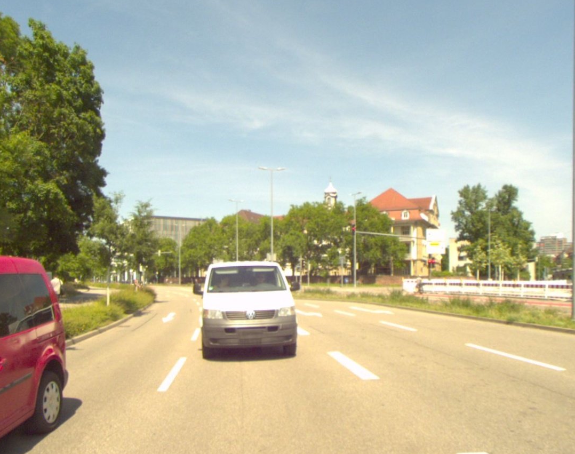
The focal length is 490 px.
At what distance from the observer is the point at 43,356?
4725 mm

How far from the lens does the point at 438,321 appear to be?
56.0ft

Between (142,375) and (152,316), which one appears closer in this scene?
(142,375)

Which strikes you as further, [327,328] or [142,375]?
[327,328]

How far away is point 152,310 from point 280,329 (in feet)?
59.1

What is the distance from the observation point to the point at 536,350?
10236 millimetres

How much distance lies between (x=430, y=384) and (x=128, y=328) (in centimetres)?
1240

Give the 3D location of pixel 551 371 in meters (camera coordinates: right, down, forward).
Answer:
(4.27, 2.41, 8.14)

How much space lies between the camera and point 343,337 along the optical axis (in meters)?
12.9

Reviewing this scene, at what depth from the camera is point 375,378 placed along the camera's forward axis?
7.76 meters

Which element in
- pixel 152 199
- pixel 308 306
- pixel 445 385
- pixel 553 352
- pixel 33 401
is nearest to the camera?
pixel 33 401

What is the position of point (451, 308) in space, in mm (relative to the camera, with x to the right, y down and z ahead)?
(6986, 3599, 21495)

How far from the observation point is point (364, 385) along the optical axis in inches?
286

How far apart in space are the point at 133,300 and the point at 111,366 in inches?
611

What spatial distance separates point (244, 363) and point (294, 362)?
101 centimetres

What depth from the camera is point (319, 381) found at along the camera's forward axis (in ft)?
25.1

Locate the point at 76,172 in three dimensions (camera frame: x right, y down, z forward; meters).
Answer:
(-14.90, -3.73, 33.41)

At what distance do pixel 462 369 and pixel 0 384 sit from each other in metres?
7.25

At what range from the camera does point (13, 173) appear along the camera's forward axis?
8.74 m

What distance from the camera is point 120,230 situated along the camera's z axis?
66.7ft

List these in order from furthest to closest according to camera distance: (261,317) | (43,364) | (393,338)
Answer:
(393,338) → (261,317) → (43,364)

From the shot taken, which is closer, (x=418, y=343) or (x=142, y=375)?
(x=142, y=375)

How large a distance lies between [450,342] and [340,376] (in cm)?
485
